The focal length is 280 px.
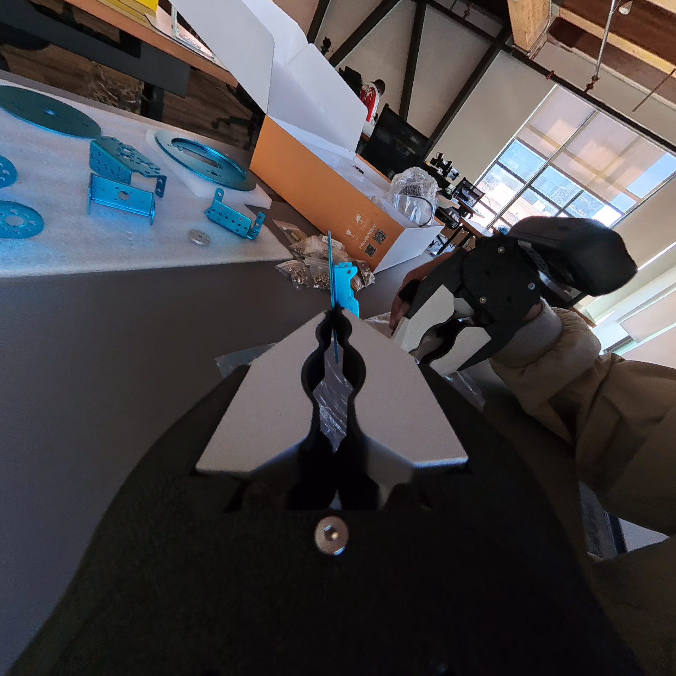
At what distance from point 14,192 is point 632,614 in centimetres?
56.5

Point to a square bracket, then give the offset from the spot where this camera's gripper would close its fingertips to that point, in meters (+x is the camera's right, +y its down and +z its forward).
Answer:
(345, 287), offset (0.004, -0.011, -0.008)

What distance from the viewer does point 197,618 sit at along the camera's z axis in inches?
1.60

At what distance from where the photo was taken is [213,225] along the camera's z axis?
12.06 inches

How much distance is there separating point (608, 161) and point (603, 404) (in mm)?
6551

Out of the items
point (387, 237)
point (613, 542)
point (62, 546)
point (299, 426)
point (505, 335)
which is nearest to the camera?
point (299, 426)

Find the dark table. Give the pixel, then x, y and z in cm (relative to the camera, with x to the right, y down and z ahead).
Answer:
(110, 348), at (-13.6, 0.6, 17.0)

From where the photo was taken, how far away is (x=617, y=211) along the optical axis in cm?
467.8

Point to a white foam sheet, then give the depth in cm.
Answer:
(73,249), 19.7 cm

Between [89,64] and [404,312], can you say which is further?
[89,64]

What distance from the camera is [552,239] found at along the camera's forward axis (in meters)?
0.170

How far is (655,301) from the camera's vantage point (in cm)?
380.7

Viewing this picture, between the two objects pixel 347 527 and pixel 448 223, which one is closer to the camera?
pixel 347 527

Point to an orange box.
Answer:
[321,193]

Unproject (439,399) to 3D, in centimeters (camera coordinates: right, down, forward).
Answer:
(3.0, 1.8, 8.3)

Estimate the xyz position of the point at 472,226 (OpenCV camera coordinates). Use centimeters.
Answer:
(103.4, -85.8, 217.7)

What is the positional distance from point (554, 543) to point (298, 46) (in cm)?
98.4

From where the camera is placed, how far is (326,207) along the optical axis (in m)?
0.443

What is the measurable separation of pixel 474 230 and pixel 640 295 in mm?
4098

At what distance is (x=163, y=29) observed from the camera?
0.847 meters

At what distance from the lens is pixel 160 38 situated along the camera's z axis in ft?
2.574
